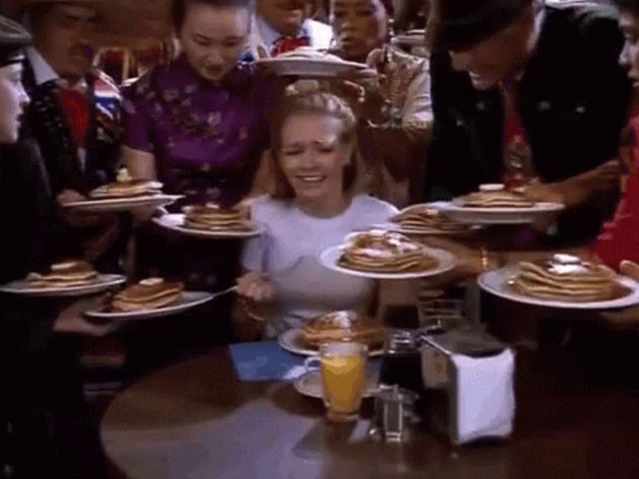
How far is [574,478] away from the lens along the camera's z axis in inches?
48.0

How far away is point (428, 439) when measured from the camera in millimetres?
1350

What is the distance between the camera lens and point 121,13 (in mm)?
2422

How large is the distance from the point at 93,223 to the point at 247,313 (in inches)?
17.0

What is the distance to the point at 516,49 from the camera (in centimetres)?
209

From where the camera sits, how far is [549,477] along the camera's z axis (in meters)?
1.22

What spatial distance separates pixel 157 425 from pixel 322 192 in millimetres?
802

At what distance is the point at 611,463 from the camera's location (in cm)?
125

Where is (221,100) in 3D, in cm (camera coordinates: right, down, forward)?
(-22, -32, 225)

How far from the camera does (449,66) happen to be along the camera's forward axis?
7.61 ft

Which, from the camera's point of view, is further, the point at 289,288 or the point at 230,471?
the point at 289,288

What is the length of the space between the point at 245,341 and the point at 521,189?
709 millimetres

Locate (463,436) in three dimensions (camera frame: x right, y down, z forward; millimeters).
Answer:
(190, 260, 1304)

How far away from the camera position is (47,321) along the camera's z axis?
203 cm

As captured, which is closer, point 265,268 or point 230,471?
point 230,471

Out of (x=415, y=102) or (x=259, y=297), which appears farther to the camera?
(x=415, y=102)

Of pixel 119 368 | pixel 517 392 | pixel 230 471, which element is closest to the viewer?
pixel 230 471

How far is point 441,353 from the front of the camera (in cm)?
137

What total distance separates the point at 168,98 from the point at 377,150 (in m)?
0.51

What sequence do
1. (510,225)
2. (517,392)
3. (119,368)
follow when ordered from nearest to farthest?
(517,392) → (510,225) → (119,368)

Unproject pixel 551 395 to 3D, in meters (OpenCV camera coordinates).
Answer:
(0.36, 0.24, 1.52)

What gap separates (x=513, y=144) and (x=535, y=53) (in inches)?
8.3

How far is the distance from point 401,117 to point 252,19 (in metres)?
0.44
